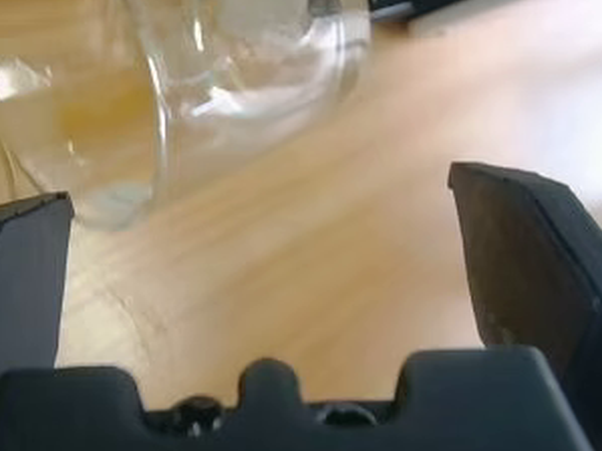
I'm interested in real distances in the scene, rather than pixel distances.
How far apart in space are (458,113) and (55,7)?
222mm

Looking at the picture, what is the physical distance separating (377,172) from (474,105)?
10.1cm

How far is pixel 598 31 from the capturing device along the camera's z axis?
0.495 metres

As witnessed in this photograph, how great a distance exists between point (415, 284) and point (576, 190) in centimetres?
21.5

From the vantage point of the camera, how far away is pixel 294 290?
0.225 m

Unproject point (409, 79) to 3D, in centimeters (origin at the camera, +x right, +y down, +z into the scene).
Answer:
(5.2, -7.0, 29.3)

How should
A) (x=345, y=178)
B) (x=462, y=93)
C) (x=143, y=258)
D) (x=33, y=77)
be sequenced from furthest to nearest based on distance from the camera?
1. (x=462, y=93)
2. (x=345, y=178)
3. (x=143, y=258)
4. (x=33, y=77)

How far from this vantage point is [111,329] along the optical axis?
170 mm

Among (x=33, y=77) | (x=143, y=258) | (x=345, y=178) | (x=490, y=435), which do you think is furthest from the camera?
(x=345, y=178)

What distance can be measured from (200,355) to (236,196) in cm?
5.6

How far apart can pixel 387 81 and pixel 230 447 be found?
0.810ft

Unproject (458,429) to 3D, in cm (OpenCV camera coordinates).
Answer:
(1.3, 1.8, 5.2)

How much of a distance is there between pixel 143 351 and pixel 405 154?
16.2 centimetres

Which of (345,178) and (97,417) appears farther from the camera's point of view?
(345,178)

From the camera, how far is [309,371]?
0.745 ft

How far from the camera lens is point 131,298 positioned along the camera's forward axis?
175 millimetres

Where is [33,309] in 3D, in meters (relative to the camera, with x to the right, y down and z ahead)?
(-0.047, 0.015, 0.102)

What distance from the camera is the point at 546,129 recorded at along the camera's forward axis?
0.407 metres

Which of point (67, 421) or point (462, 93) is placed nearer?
point (67, 421)

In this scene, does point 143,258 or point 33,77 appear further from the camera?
point 143,258

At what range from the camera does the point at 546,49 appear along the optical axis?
1.363 ft

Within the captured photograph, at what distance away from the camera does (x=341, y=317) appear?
0.243 metres

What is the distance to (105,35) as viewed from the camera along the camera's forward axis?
0.542ft
